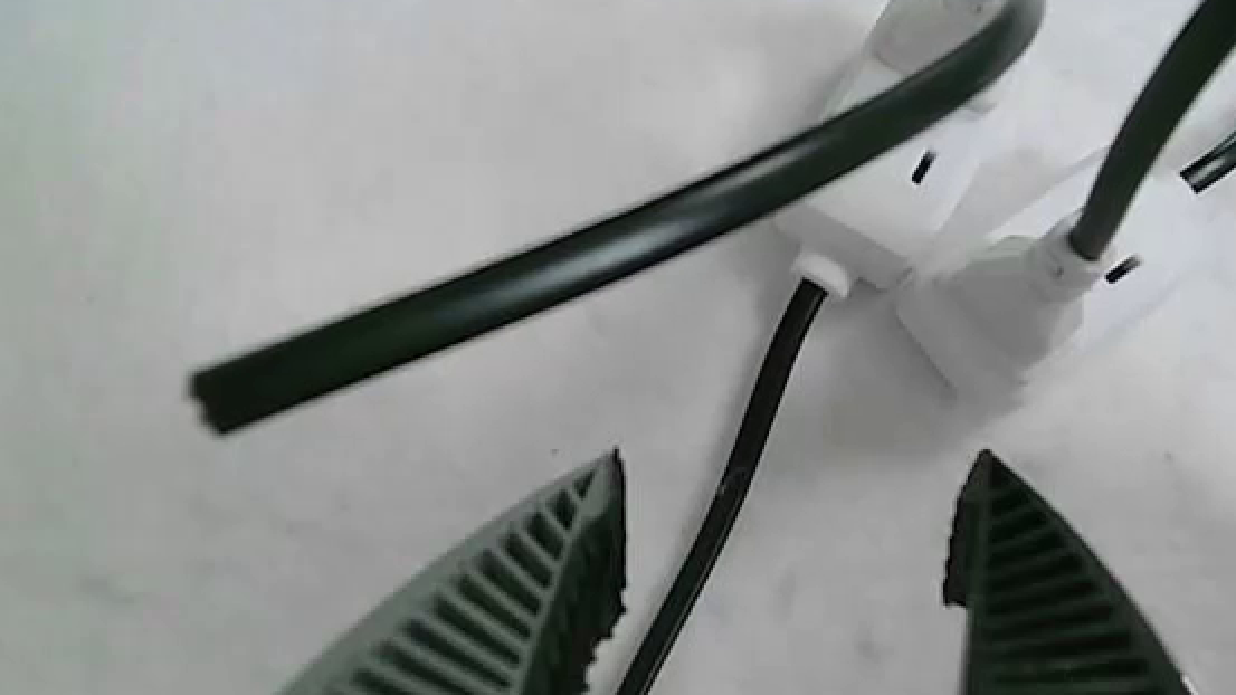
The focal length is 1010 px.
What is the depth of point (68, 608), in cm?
18.4
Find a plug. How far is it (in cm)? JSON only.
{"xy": [1015, 307], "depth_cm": 16.8}
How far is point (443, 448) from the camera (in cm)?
19.4
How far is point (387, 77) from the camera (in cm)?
21.4
